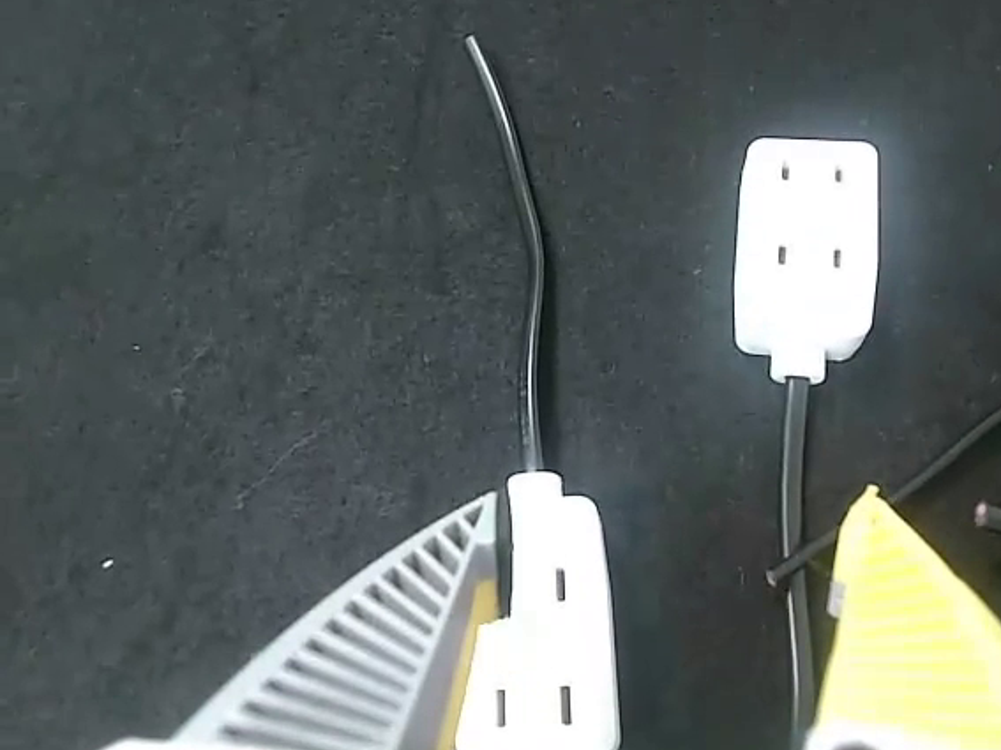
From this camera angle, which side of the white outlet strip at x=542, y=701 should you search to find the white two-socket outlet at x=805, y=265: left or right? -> Right.
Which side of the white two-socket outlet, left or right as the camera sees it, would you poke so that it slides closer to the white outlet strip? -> Right.
